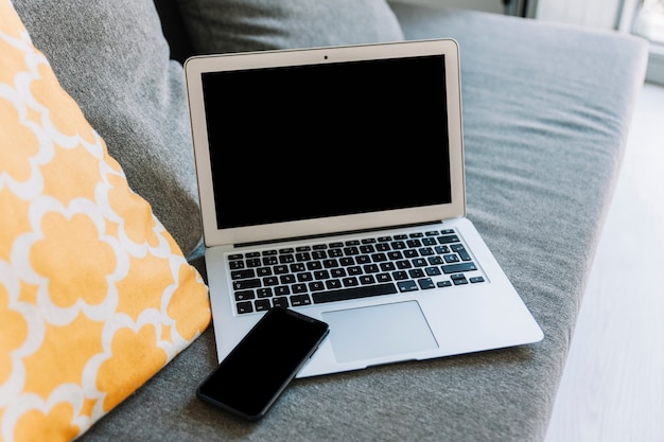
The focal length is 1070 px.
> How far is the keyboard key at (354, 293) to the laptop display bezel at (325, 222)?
around 10.7 cm
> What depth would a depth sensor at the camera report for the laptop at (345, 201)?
around 122.9 cm
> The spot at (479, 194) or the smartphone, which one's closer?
the smartphone
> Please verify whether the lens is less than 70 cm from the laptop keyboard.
no
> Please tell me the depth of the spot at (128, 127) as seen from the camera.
around 116.8 cm
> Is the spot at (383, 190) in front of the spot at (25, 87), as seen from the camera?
no
